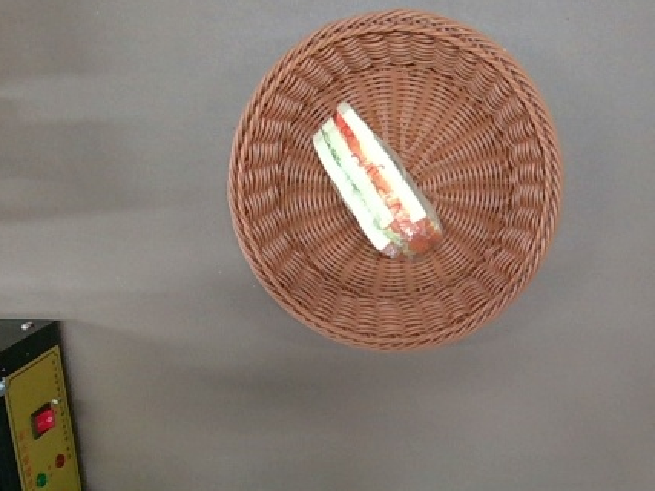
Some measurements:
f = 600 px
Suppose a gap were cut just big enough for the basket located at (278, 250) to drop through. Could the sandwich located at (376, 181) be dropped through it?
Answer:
yes
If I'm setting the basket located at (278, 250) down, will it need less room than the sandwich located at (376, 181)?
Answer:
no
